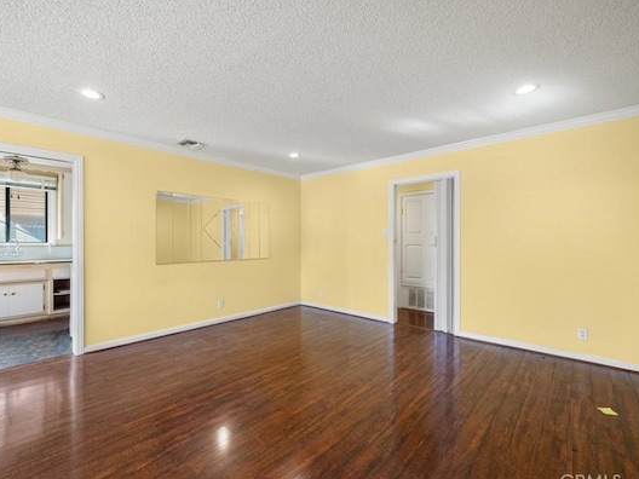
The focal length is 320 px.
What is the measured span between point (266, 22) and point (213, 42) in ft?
1.32

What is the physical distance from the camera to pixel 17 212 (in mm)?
4912

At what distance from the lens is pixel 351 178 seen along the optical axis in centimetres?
538

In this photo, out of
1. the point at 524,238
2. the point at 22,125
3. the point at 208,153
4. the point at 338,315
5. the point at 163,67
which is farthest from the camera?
the point at 338,315

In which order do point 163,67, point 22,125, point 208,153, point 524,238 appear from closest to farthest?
1. point 163,67
2. point 22,125
3. point 524,238
4. point 208,153

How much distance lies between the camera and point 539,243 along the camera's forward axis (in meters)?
3.70

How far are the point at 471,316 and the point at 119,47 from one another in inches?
175

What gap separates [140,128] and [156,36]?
1887 millimetres

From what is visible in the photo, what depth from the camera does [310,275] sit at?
601 cm

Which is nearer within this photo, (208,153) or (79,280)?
(79,280)

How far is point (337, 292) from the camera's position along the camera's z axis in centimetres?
559

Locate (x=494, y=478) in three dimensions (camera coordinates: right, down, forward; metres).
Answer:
(0.92, 1.26, 1.78)

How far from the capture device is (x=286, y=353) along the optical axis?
3556 mm

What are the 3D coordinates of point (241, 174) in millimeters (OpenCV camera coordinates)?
(-1268, -1045, 5106)

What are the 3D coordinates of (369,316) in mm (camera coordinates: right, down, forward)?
(777, 1209, 5152)

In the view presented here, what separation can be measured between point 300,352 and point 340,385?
87cm

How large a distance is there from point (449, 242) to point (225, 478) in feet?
12.5

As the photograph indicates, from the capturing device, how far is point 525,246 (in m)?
3.78

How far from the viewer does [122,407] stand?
2.38 metres

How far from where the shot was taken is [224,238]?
487 centimetres

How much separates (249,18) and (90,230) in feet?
9.72

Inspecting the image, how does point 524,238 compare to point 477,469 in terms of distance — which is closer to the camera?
point 477,469

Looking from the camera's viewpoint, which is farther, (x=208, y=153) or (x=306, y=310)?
(x=306, y=310)
